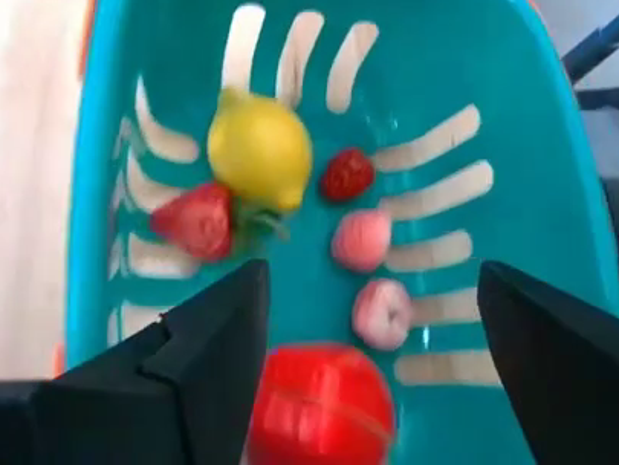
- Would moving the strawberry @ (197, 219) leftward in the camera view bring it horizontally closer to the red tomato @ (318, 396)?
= no
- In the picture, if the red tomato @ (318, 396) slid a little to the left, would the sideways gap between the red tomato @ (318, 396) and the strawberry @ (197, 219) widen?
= no
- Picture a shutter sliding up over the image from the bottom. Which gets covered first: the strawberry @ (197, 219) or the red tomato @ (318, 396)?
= the red tomato
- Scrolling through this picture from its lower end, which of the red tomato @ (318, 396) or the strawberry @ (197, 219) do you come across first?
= the red tomato
